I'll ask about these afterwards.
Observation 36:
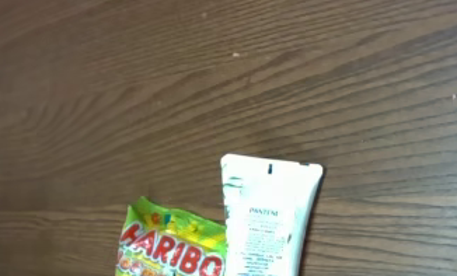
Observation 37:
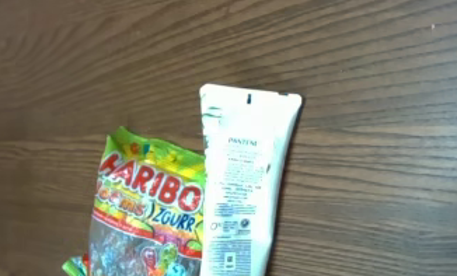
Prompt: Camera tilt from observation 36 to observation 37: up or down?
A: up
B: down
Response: B

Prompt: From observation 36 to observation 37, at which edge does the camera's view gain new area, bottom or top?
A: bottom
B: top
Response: A

